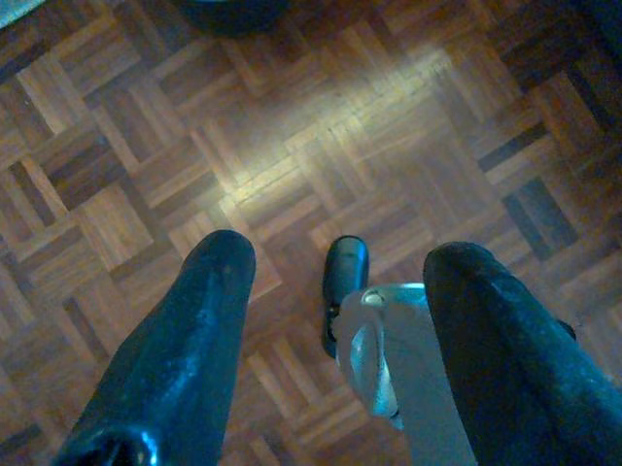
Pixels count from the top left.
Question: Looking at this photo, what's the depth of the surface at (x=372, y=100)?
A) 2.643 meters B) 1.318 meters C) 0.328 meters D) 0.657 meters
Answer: D) 0.657 meters

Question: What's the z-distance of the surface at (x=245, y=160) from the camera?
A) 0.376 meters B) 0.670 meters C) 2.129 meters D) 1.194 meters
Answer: B) 0.670 meters

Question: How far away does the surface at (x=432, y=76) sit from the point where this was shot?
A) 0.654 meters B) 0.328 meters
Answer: A) 0.654 meters

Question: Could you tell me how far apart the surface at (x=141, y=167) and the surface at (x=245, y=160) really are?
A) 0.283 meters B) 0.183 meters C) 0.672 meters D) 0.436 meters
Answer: B) 0.183 meters

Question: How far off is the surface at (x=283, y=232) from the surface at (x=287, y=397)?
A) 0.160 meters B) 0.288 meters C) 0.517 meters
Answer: B) 0.288 meters

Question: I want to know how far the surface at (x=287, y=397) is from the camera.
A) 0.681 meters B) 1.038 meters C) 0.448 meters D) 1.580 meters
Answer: A) 0.681 meters

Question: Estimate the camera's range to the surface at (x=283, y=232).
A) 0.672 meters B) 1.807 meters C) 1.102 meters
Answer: A) 0.672 meters

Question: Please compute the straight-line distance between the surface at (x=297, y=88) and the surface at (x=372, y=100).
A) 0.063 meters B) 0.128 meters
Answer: B) 0.128 meters

